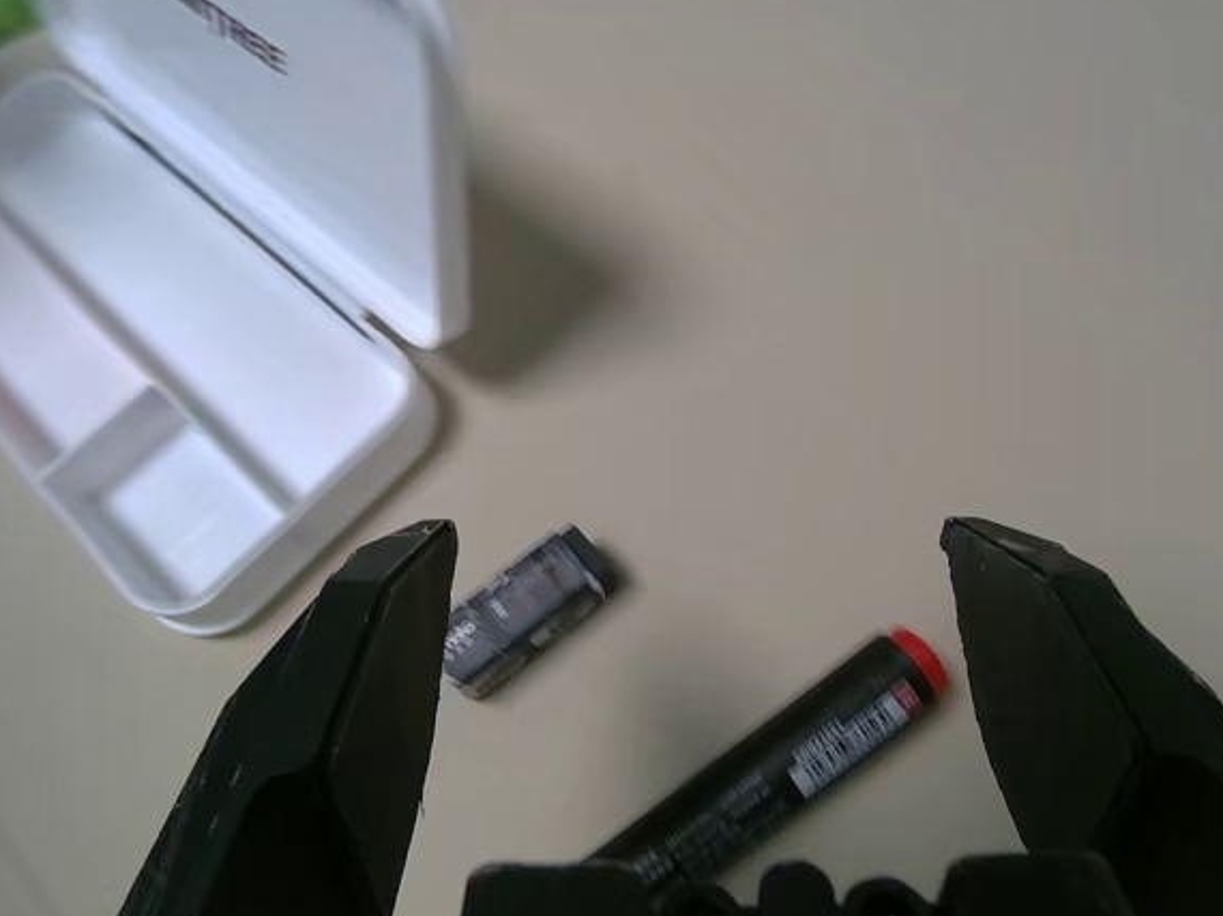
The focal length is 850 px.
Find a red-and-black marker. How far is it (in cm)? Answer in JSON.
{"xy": [889, 685], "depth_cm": 17.0}
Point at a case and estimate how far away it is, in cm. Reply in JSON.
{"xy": [207, 224], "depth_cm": 25.2}
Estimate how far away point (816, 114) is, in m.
0.25
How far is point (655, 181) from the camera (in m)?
0.25
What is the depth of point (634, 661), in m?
0.19
